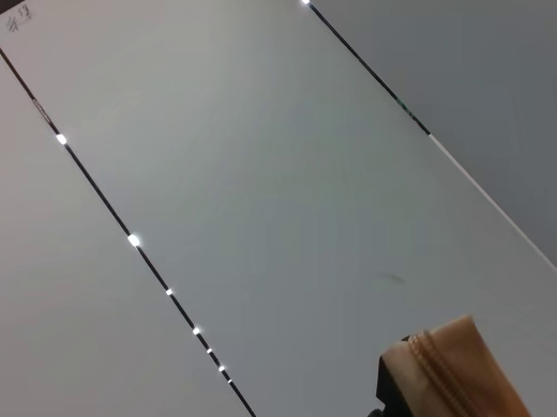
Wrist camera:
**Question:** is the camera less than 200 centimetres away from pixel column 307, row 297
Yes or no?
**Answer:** yes

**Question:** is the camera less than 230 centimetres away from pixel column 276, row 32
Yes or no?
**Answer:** yes

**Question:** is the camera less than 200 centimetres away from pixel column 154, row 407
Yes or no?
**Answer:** yes

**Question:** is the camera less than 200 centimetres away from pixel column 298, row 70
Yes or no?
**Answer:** yes

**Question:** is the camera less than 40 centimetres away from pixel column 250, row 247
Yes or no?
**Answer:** no

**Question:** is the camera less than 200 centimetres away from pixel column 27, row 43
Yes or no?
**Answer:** yes

